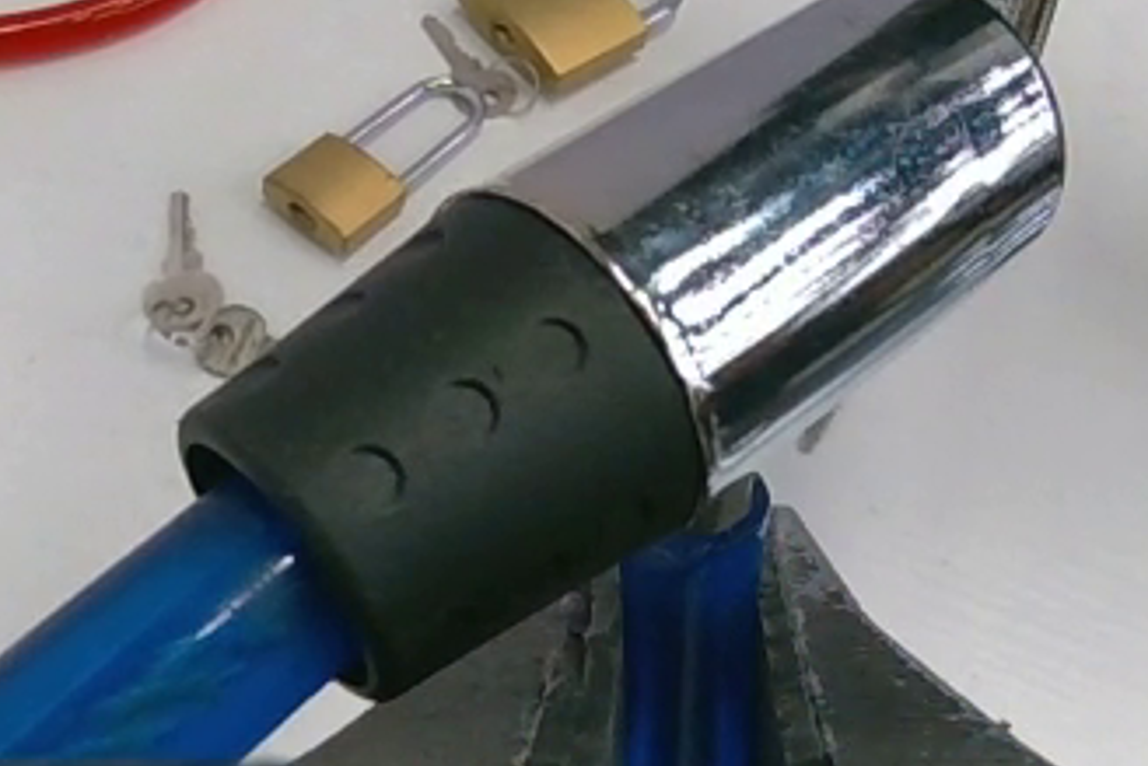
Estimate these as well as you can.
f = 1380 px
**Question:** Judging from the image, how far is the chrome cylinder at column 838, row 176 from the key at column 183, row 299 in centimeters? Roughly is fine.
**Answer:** 30 cm

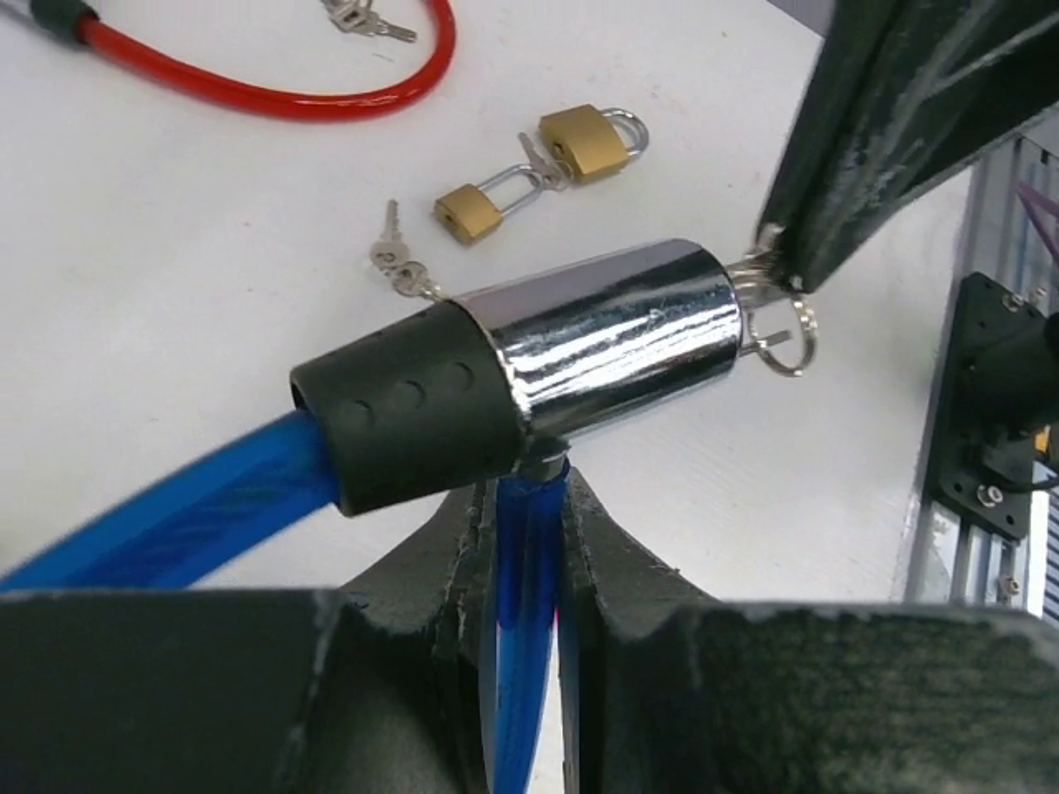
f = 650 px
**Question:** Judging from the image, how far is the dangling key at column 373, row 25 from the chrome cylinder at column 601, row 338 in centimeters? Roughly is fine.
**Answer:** 41 cm

